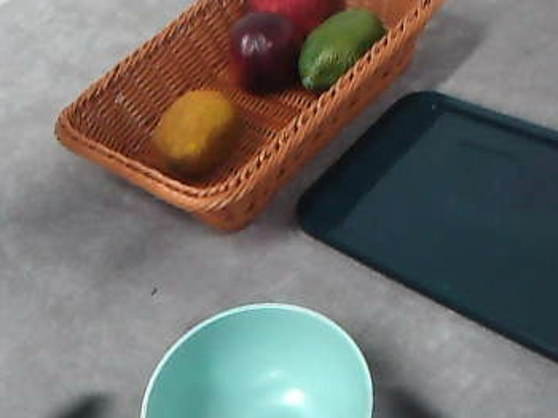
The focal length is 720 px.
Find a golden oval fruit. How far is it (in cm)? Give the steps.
Location: (196, 133)
Edge pixels: (166, 162), (228, 100)
Span in pixels = √((228 - 166)² + (162 - 100)²) = 88 px
Physical span ≈ 6.5 cm
Depth = focal length × physical span / span in pixels = 720 × 6.5 / 88 = 53.2 cm
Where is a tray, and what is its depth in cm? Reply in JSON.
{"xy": [547, 244], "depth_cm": 44.5}
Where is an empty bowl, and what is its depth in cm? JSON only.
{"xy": [259, 410], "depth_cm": 41.3}
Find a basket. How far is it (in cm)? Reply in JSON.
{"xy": [134, 99], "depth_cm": 59.7}
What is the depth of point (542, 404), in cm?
38.4
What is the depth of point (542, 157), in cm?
49.3
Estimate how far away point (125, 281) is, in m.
0.512
